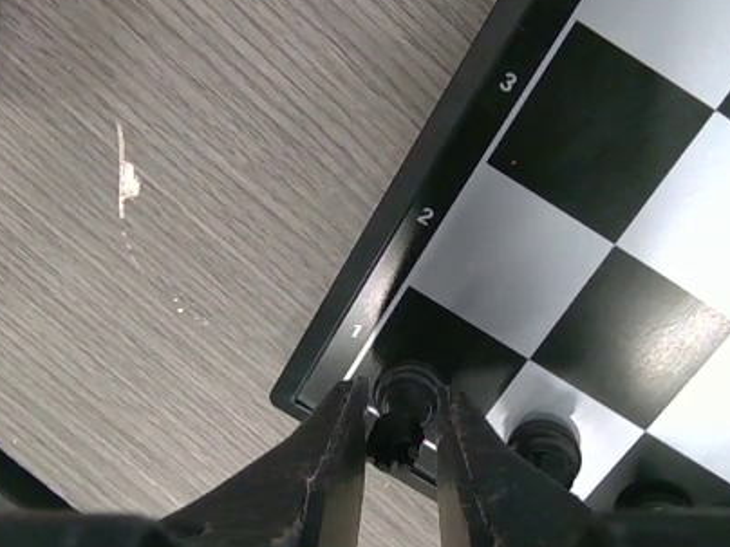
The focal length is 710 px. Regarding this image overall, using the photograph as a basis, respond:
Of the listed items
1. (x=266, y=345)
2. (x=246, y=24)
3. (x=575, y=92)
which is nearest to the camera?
(x=575, y=92)

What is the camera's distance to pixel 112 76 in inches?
6.82

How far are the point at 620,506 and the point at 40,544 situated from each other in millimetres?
151

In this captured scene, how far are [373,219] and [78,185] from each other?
0.08 metres

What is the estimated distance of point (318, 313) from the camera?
165 mm

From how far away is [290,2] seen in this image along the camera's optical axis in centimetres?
15.9

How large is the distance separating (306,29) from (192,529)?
0.12 meters

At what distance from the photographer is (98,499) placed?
21.8 cm

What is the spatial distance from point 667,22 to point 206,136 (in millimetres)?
104

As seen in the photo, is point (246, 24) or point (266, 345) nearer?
point (246, 24)

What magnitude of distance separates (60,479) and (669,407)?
0.18 metres

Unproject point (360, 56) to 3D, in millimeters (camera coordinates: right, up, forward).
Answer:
(-1, 47, 159)

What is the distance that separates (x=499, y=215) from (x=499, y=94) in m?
0.02

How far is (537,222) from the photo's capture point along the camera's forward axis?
14.5 cm

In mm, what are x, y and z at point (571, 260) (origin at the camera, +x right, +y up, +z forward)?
(43, 3, 146)

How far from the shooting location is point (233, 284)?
7.23 inches

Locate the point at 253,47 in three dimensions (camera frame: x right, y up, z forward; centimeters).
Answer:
(-2.5, 5.0, 16.4)

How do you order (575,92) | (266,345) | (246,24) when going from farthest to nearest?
(266,345) > (246,24) > (575,92)

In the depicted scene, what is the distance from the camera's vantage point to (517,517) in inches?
3.11

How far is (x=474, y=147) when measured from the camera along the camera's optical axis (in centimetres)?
14.3

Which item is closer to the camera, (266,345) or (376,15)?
(376,15)

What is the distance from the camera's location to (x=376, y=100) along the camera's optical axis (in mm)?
161
